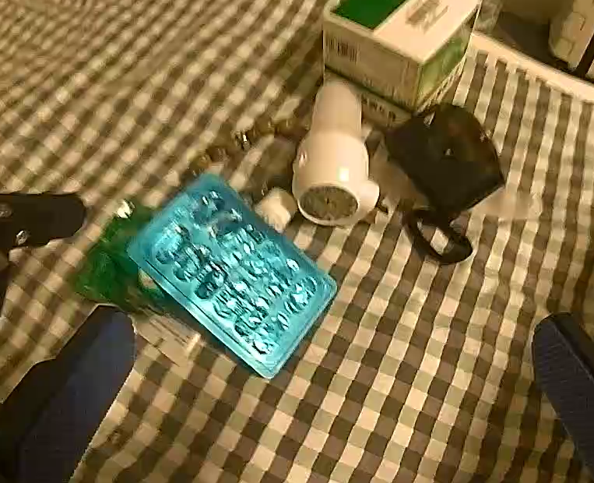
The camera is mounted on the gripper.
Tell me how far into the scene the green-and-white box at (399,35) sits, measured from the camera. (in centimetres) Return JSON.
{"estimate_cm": 27.1}

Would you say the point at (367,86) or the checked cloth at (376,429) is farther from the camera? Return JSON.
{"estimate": "point at (367,86)"}

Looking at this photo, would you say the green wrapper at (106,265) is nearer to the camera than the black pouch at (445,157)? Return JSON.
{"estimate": true}

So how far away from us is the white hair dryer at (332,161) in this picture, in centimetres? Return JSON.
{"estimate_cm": 26.0}

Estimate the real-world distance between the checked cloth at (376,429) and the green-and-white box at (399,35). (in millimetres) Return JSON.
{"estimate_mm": 225}

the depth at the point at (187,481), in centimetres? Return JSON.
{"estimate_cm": 20.4}

